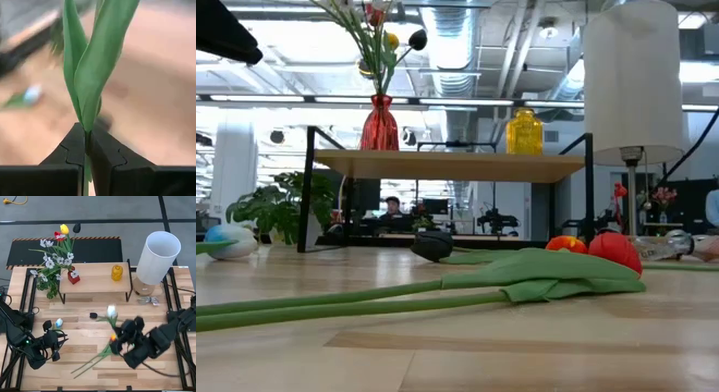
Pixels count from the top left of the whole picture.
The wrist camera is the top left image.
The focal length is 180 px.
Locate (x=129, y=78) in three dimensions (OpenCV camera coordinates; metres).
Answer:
(0.085, -0.054, 0.511)

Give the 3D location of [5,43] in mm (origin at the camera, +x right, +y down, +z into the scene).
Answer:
(-361, -214, 643)

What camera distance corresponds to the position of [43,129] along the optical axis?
416 mm

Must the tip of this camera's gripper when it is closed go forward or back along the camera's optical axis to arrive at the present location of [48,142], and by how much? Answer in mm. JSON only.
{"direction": "forward", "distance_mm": 285}

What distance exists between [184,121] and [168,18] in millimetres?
230

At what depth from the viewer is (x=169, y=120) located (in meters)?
0.42

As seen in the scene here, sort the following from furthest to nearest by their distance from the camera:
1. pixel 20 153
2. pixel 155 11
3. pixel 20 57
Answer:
pixel 20 57
pixel 155 11
pixel 20 153

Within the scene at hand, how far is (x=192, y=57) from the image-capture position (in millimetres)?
339

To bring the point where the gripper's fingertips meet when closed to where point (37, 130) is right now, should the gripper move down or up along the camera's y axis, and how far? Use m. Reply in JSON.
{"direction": "down", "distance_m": 0.061}

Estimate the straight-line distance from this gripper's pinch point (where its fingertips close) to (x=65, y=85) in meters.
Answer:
0.41

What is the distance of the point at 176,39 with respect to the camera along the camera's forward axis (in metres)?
0.37

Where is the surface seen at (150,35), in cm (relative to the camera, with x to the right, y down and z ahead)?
(10.6, -12.9, 38.9)

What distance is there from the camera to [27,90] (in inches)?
18.03

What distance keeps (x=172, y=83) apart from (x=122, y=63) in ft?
0.48

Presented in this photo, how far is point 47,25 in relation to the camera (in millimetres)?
708

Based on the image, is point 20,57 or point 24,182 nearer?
point 24,182

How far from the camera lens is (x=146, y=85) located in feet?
1.62

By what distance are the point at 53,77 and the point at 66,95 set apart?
0.09 m

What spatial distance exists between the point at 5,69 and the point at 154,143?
485 millimetres

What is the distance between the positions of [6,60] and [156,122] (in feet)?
1.58

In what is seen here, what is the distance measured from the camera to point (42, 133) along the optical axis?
409 mm

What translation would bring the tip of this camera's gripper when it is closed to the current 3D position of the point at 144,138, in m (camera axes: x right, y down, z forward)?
(0.105, 0.068, 0.288)

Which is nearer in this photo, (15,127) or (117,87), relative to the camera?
(15,127)

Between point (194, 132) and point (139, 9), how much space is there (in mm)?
310

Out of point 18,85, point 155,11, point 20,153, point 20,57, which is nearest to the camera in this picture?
point 20,153

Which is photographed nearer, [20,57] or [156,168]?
[156,168]

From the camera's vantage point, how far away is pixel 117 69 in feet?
1.77
